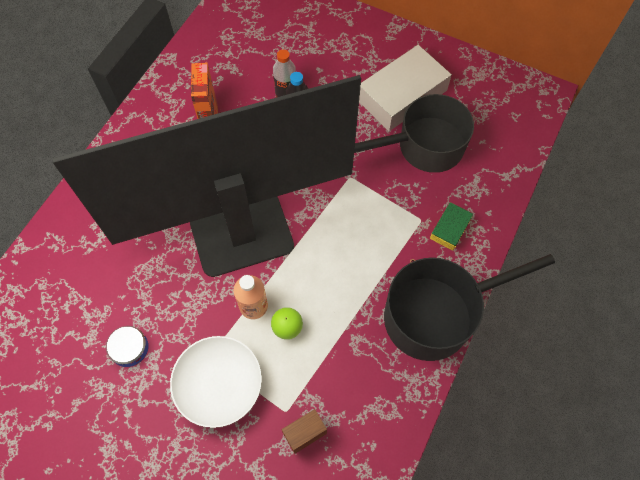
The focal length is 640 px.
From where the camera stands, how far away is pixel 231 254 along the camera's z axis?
1482 mm

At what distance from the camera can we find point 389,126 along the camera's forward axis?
1617 millimetres

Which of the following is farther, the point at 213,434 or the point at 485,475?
the point at 485,475

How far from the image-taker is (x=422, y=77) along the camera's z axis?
5.334 ft

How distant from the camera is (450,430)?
2237mm

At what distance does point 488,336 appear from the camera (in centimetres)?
237.7

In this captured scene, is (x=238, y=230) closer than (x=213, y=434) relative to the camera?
No

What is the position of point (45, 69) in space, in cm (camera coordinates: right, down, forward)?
(-124.2, -77.1, 288.5)

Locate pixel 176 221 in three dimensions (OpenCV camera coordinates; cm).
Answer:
(-30.4, -3.9, 134.9)

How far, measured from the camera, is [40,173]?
8.730ft

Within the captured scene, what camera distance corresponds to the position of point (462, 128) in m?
1.609

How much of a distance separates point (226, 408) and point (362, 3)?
1.176 metres

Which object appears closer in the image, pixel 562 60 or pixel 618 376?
pixel 562 60

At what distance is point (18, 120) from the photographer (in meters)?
2.770

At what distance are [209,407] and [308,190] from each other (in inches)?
22.14

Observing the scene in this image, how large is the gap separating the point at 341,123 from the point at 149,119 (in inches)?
25.56

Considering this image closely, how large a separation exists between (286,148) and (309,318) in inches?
15.89
